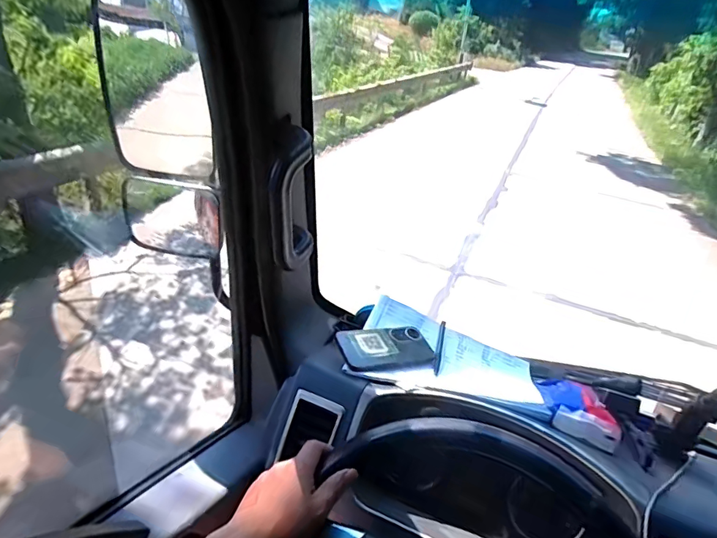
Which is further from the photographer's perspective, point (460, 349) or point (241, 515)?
point (460, 349)

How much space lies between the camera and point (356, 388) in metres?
0.67

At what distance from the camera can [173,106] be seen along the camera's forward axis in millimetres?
1514

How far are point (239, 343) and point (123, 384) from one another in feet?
6.78

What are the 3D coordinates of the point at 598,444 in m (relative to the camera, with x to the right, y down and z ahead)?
(0.321, 0.235, 0.624)

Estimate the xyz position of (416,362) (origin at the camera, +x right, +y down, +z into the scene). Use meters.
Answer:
(0.092, 0.147, 0.735)

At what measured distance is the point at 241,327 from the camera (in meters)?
0.75

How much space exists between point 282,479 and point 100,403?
2253mm

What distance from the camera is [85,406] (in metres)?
2.29

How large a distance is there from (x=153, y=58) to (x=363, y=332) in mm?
1132

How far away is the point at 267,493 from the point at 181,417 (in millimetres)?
2125

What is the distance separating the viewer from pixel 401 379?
690 millimetres

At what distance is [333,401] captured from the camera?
2.178 feet

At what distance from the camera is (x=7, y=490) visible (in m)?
1.87

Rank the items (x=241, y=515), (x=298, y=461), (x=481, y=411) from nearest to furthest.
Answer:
(x=241, y=515)
(x=298, y=461)
(x=481, y=411)

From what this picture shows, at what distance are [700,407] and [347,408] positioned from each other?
460 millimetres

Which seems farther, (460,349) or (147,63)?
(147,63)

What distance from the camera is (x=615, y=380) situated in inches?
29.76

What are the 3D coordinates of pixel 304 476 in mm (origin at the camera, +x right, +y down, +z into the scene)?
(-55, 214, 481)

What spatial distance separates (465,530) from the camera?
644mm

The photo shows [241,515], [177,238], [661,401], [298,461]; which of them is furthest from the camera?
[177,238]

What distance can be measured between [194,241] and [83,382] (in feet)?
5.67

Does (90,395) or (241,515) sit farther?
(90,395)
